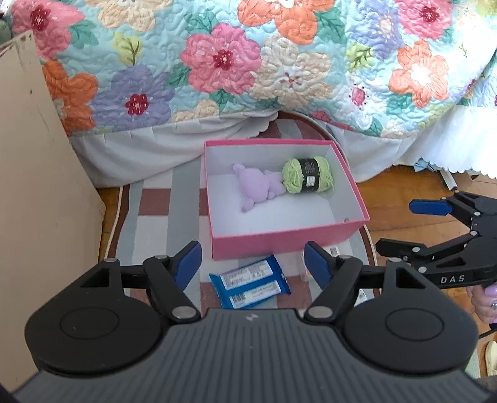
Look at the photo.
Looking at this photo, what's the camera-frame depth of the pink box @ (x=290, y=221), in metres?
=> approximately 0.483 m
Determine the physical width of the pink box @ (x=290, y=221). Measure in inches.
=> approximately 12.2 in
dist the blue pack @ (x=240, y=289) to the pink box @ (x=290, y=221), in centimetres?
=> approximately 18.4 cm
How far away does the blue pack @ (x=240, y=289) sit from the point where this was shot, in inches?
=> approximately 14.5 in
